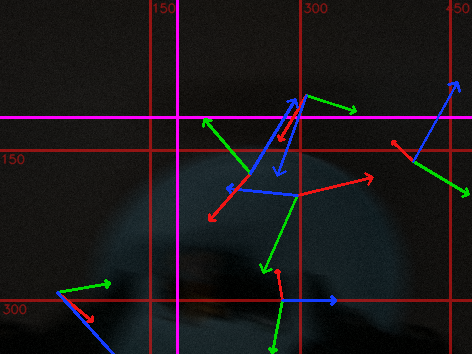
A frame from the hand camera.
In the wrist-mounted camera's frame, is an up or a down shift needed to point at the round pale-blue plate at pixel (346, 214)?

That's a move up.

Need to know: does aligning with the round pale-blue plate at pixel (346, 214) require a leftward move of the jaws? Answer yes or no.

no

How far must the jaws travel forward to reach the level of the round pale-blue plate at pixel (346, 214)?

Around 1.2 centimeters forward.

